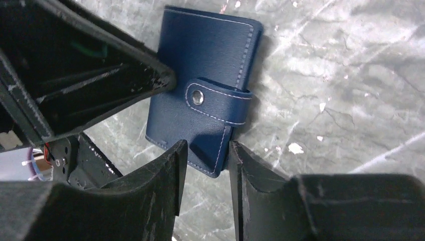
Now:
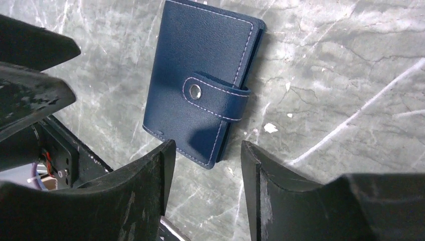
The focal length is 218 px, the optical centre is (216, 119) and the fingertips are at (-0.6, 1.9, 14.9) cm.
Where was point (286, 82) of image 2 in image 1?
[320, 102]
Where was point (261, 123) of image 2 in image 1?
[286, 142]
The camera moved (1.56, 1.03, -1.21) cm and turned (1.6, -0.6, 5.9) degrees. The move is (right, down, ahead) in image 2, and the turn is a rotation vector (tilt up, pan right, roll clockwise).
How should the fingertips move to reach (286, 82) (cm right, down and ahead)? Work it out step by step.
Match in image 1: (320, 102)
Lens distortion: small
Without the rotation = (320, 102) rotated by (-1.6, 0.6, -5.9) degrees = (321, 97)
Shift in x = 321 - 286 = 35 px
Pixels from centre = 321 - 216 = 105 px
Depth = (focal length × move right - pixels from centre × move ahead) / shift = (218 × 1.56 - 105 × (-1.21)) / 35 = (340.08 - (-127.05)) / 35 = 467.13 / 35 = 13.3 cm
Right of the camera = (x - centre x) × depth / focal length = (286 - 216) × 13.3 / 218 = 4.3 cm
Down from the camera = (y - centre y) × depth / focal length = (82 - 119) × 13.3 / 218 = -2.3 cm
From the fingertips = (right, down, depth) - fingertips = (4.3, -2.3, 13.3) - (-0.6, 1.9, 14.9) = (4.9, -4.2, -1.6) cm
Between the fingers? no
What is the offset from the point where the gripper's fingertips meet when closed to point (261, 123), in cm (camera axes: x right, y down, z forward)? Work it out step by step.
Match in image 1: (286, 142)
Lens distortion: small
Without the rotation = (286, 142) rotated by (-1.6, 0.6, -5.9) degrees = (291, 141)
Shift in x = 291 - 261 = 30 px
Pixels from centre = 291 - 216 = 75 px
Depth = (focal length × move right - pixels from centre × move ahead) / shift = (218 × 1.56 - 75 × (-1.21)) / 30 = (340.08 - (-90.75)) / 30 = 430.83 / 30 = 14.4 cm
Right of the camera = (x - centre x) × depth / focal length = (261 - 216) × 14.4 / 218 = 3.0 cm
Down from the camera = (y - centre y) × depth / focal length = (123 - 119) × 14.4 / 218 = 0.3 cm
From the fingertips = (right, down, depth) - fingertips = (3.0, 0.3, 14.4) - (-0.6, 1.9, 14.9) = (3.6, -1.6, -0.5) cm
Between the fingers? maybe
